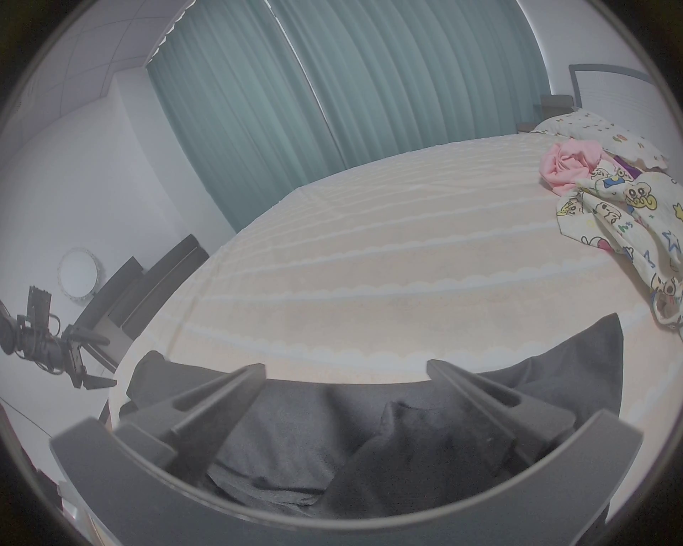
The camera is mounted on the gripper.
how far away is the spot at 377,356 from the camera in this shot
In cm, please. 14.2 cm
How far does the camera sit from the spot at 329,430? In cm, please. 10.1 cm
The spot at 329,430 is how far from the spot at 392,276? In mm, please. 161 mm
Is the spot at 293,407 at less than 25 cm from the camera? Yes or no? Yes
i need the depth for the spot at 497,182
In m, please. 0.276 m
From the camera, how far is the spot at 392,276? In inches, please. 8.1 in
